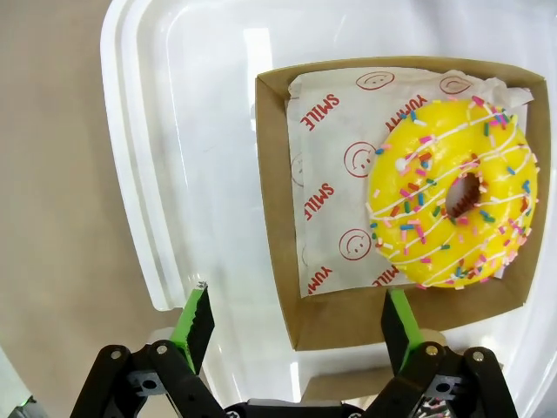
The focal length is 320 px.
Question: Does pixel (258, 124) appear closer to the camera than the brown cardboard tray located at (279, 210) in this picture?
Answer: Yes.

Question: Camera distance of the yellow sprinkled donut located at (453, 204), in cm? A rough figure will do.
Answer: 15

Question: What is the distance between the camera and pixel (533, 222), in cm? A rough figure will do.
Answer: 14

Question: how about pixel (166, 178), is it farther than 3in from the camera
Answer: Yes.

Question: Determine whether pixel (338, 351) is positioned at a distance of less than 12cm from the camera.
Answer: No.

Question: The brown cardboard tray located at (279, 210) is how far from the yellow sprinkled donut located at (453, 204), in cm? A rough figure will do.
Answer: 9

